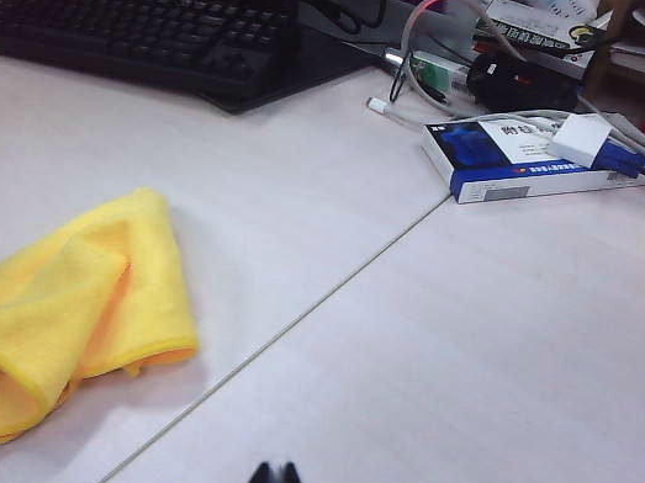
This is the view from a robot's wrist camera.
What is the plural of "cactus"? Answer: The plural of "cactus" is "cacti" or "cactuses".
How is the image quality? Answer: Fairly bright, but soft and grainy.
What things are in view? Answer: A keyboard, a yellow cloth, some boxes, cables and a white adapter with a blue connector are on a pale table.
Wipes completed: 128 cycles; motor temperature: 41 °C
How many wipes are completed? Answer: 128 cycles of wiping are completed.
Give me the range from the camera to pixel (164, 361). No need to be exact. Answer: 335mm
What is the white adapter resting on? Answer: It is resting on the flat box at the right.
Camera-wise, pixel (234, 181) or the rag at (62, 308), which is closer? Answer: the rag at (62, 308)
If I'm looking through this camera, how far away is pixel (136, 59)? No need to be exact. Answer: 585mm
